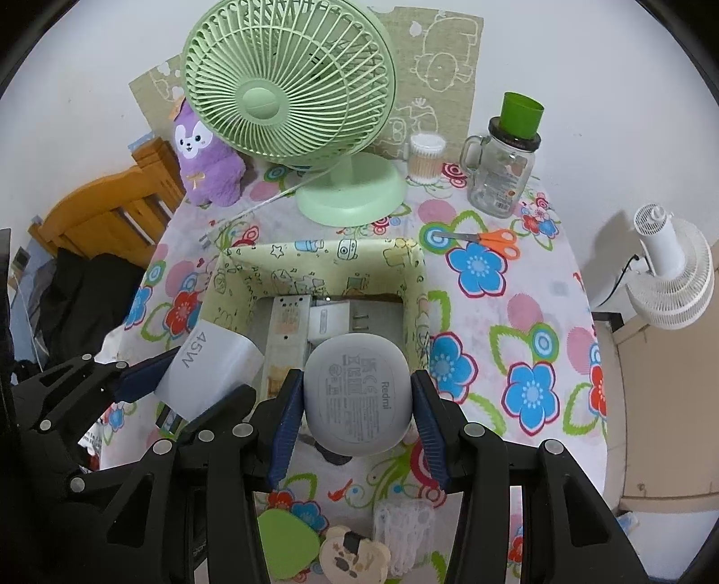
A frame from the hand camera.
Q1. Which is nearer to us in this shot, the spot at pixel <360, 507> or the spot at pixel <454, 245>?
A1. the spot at pixel <360, 507>

Q2. depth from camera for the spot at pixel <131, 328>
Use inches. Round it. Write numbers in words.
A2. thirteen inches

Q3. I'd like the distance from the camera to the spot at pixel <495, 90>. Use inches. Round it. Write numbers in words.
A3. eleven inches

Q4. If I'm looking through this camera, how far away is the spot at pixel <358, 300>? Use inches. Round it. Write numbers in words.
A4. twelve inches

Q5. What depth would a depth sensor at the camera report for the spot at pixel <487, 112>? Use inches. Round it. Write numbers in words.
A5. thirteen inches

Q6. Depth reading at the spot at pixel <436, 298>? Use inches. Round it. Write numbers in words.
A6. twelve inches

